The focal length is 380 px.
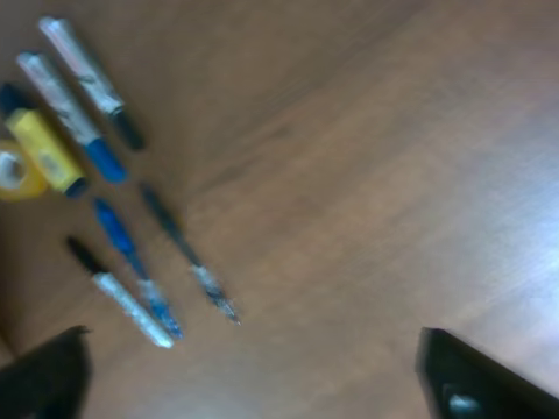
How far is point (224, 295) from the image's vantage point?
0.317m

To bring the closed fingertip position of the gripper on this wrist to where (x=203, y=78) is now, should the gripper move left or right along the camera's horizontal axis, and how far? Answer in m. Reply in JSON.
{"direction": "left", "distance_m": 0.056}

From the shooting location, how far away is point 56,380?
76mm

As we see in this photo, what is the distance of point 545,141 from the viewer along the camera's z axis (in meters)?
0.258

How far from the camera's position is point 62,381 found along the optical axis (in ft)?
0.256

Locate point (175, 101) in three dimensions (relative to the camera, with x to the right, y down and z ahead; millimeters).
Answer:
(-86, -89, 308)

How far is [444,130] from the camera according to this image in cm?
27.0

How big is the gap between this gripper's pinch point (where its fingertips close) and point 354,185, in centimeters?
20.8

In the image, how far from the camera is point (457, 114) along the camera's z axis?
267 millimetres

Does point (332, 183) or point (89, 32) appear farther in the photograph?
point (89, 32)

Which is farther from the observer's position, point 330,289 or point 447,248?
point 330,289

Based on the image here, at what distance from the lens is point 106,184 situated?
1.082 feet

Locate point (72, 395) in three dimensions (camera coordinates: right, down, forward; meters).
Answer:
(-0.047, 0.042, 0.083)

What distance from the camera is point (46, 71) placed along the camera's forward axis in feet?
1.040

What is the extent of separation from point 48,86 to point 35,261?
168mm

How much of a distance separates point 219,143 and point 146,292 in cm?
14.8

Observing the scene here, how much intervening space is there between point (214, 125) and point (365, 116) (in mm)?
117

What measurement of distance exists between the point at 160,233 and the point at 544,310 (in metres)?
0.296

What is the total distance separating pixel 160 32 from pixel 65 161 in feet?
0.454

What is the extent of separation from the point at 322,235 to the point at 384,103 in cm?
10.8

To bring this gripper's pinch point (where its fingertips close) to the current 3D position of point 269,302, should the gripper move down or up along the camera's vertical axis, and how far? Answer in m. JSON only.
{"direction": "down", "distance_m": 0.041}

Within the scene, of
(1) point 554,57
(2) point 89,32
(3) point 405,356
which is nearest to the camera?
(1) point 554,57

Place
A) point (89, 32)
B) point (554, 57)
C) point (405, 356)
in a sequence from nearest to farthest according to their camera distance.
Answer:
point (554, 57) → point (405, 356) → point (89, 32)

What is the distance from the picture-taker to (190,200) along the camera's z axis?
0.315 meters

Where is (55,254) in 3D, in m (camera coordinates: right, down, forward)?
(-0.216, 0.043, 0.350)

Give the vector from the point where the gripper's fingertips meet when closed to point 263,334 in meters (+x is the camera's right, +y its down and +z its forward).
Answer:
(-0.008, 0.070, 0.220)
